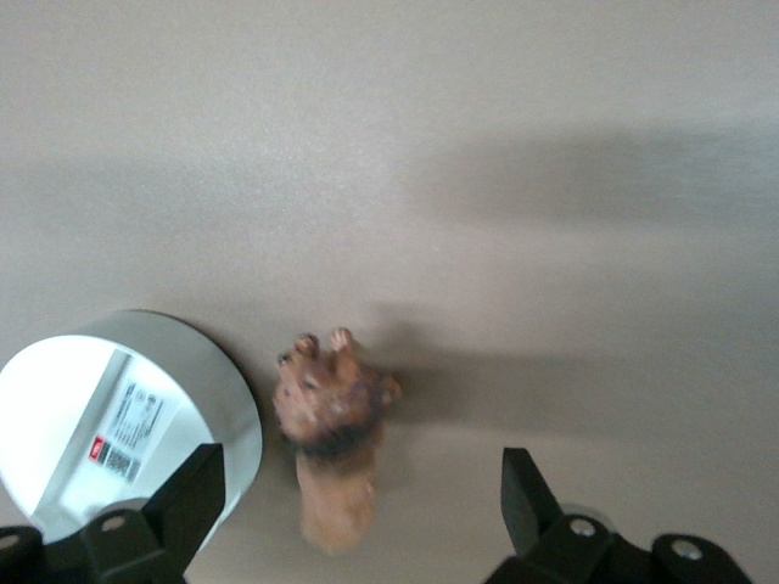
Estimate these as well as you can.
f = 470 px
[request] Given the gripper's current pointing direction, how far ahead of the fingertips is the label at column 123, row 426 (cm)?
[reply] About 4.2 cm
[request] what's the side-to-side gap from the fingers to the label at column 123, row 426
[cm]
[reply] Left: 10.8 cm
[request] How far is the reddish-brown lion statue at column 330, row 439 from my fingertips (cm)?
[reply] About 3.0 cm
